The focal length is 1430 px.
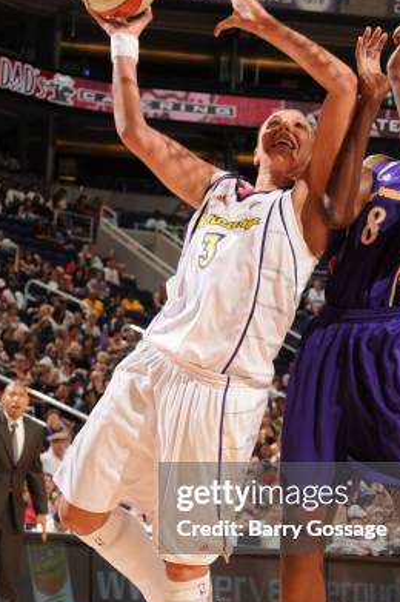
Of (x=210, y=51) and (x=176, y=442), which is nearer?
(x=176, y=442)

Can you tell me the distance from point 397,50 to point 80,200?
26.2m

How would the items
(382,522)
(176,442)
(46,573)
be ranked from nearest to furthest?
1. (176,442)
2. (382,522)
3. (46,573)

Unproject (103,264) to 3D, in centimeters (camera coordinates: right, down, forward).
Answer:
(-181, -69, 2702)

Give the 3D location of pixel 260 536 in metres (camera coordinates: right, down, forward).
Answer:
(0.56, 2.17, 13.12)

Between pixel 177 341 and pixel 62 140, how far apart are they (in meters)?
32.9

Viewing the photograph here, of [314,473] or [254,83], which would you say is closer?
[314,473]

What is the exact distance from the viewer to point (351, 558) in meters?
14.0

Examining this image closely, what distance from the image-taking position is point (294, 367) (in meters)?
4.65

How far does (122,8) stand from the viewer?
4.92m

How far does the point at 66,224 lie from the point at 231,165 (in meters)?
7.57

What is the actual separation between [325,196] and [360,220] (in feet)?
0.74

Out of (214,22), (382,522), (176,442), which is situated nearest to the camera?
(176,442)

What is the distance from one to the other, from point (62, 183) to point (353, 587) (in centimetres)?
2234

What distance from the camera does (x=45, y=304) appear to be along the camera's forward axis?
21.3m

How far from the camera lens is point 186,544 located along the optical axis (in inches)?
176

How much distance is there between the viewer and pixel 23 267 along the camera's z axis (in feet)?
74.5

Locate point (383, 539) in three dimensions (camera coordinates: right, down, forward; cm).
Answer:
(169, 219, 1305)

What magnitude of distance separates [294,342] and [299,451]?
68.5ft

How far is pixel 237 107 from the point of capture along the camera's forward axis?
3455cm

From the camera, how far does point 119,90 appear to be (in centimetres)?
485

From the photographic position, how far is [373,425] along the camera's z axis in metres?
4.50

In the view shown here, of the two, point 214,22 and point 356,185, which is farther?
point 214,22
